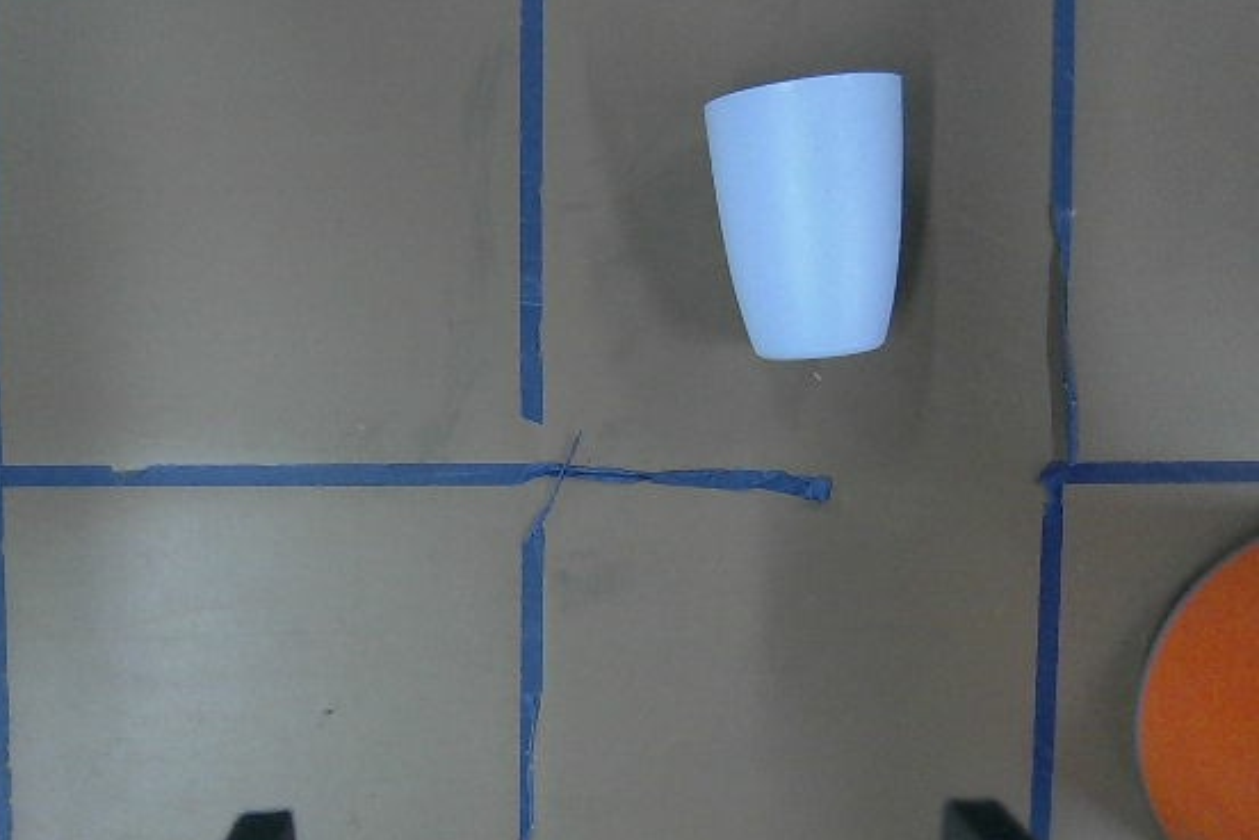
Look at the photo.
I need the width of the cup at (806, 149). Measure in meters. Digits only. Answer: 0.070
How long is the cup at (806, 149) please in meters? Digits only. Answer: 0.107
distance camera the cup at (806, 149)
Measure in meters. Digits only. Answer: 0.408
